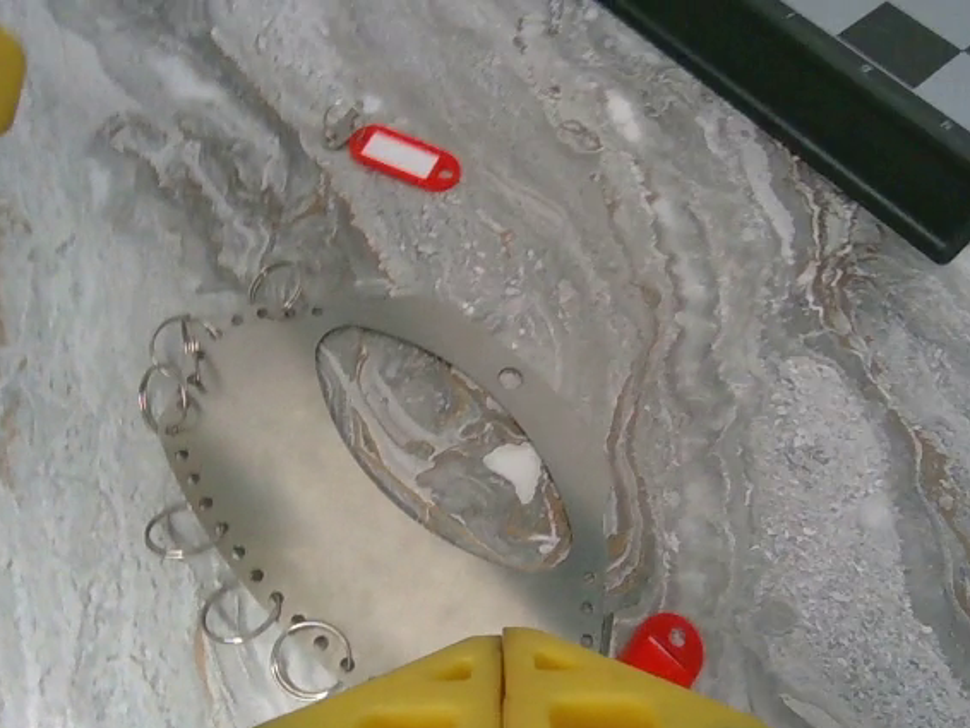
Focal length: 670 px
**Question:** A vertical line sweeps across the photo from right to left. Which does it reach last, the small red tag at pixel column 384, row 149 or the red key at pixel column 662, row 650?
**Answer:** The small red tag

**Question:** Which way does the small red tag at pixel column 384, row 149 slide in the picture if it's pulled away from the red key at pixel column 662, row 650, left or right?
**Answer:** Left

